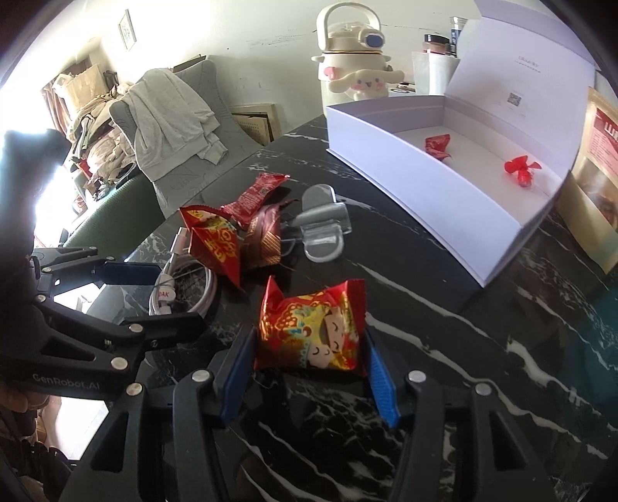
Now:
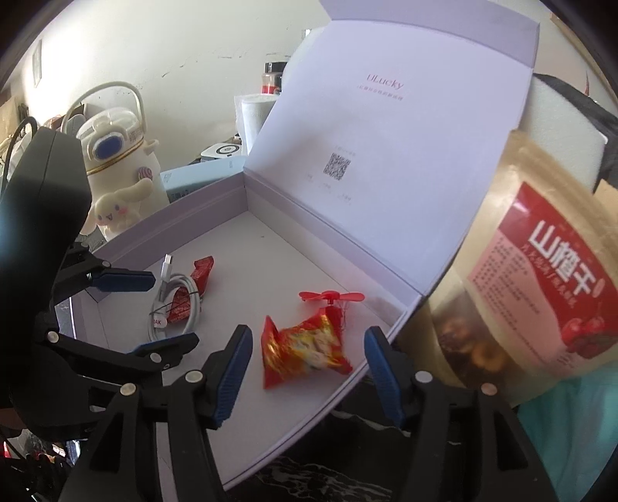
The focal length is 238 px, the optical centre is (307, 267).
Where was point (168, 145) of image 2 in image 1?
[316, 90]
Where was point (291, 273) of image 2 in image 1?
[490, 158]
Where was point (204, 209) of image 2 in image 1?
[423, 109]
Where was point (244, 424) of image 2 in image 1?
hidden
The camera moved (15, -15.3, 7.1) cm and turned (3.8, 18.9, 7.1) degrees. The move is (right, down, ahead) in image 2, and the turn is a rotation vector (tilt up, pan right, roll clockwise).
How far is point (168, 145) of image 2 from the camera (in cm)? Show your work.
Match in image 1: (316, 90)
Lens distortion: too large to triangulate
Depth: about 50.9 cm
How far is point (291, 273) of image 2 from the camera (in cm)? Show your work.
Match in image 1: (490, 158)
Lens distortion: too large to triangulate
Depth: about 21.7 cm
